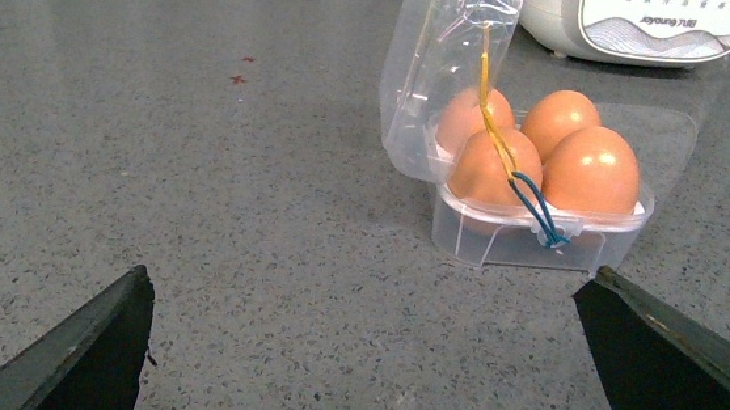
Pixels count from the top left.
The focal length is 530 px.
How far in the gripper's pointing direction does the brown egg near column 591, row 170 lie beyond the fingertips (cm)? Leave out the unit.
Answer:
12.1
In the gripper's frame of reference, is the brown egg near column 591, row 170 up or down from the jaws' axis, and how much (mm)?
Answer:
down: 43
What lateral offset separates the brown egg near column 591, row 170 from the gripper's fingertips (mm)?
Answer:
right: 111
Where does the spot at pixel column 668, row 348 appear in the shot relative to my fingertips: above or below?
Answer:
below
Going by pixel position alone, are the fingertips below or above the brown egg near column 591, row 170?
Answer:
below
